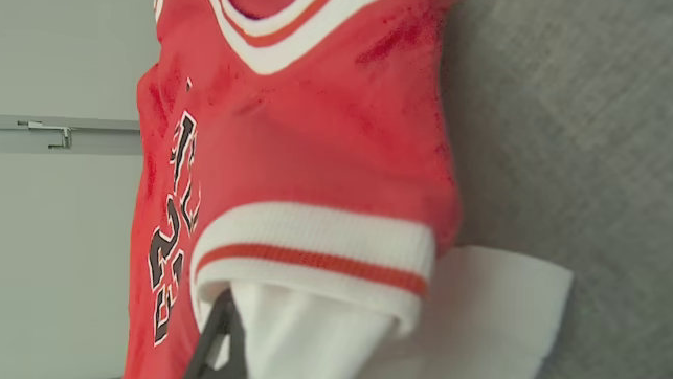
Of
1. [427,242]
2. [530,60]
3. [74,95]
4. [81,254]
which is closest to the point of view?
[427,242]

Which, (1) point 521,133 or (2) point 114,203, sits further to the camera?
(2) point 114,203

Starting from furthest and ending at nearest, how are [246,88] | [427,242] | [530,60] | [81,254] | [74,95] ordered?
[81,254] → [74,95] → [246,88] → [530,60] → [427,242]

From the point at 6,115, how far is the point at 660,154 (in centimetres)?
79.6

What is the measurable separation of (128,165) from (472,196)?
0.814 metres

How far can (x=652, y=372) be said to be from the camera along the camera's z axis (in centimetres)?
9.4

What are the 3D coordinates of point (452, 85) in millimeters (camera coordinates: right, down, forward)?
(24, -22, 122)

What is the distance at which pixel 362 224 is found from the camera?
8.5 cm

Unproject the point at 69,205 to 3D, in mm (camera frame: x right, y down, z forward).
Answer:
(-464, 24, 842)

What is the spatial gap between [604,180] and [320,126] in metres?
0.052

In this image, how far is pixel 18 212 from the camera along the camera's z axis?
0.797 metres

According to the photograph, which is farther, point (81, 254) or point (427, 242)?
point (81, 254)

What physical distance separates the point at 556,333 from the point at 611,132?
0.125ft

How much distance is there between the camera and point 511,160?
0.365ft

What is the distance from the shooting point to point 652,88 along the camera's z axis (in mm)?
92

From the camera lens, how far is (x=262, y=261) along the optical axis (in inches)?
3.29

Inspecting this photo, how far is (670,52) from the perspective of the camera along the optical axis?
3.55 inches

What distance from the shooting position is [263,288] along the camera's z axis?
0.083 metres

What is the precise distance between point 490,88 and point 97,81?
2.374 feet

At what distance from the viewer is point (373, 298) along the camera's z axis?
0.077m

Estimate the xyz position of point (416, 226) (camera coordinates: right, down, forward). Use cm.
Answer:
(1.2, 0.6, 8.5)
